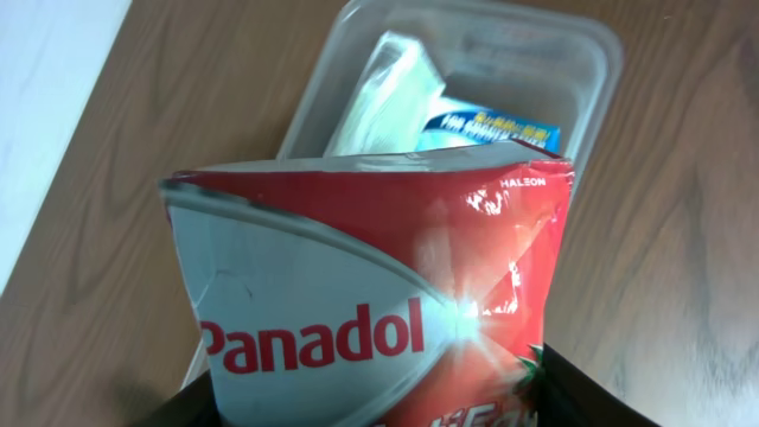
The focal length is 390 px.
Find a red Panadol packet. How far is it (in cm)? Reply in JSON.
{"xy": [368, 261], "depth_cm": 5.8}
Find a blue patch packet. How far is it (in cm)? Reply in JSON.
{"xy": [465, 125], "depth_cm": 22.5}
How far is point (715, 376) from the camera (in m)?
0.20
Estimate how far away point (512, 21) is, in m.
0.17
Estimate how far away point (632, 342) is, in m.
0.21
